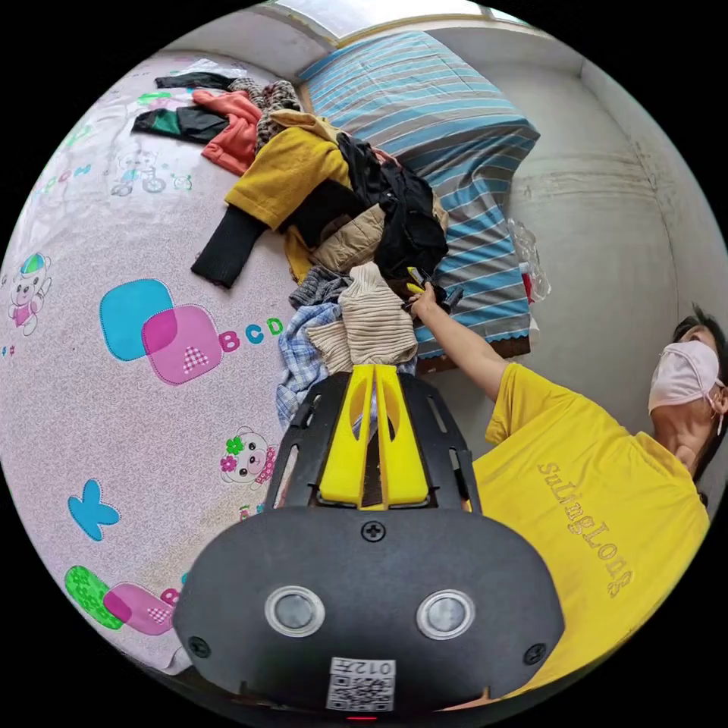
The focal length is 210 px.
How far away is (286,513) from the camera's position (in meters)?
0.050

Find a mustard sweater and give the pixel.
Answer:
(288, 167)

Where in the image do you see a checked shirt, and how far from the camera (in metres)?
(302,356), 0.420 metres

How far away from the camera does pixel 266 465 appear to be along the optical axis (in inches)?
13.04

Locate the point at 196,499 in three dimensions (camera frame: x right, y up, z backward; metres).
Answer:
(-0.252, -0.187, -0.216)

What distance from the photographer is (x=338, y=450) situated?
7.6 centimetres

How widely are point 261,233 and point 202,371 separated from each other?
32.4 cm

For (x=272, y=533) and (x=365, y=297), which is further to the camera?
(x=365, y=297)

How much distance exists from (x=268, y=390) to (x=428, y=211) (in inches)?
27.90

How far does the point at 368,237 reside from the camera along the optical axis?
0.552 m

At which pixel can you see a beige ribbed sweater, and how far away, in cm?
(371,318), 46.2 cm

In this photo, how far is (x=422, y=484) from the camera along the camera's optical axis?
65 millimetres

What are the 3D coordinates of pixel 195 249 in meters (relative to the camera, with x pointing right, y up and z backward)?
(-0.305, 0.215, -0.264)

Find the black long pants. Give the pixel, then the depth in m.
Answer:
[405,220], 0.547 m

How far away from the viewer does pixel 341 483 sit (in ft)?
0.214

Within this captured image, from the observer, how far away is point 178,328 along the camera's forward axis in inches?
9.58

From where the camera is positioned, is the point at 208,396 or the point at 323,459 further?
the point at 208,396

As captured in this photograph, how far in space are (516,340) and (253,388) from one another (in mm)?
877

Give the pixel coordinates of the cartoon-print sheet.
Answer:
[114,417]

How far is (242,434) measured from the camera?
1.014 ft

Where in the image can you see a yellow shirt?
(591,494)

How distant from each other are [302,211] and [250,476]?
57.7 centimetres

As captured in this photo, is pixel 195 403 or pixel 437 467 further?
pixel 195 403
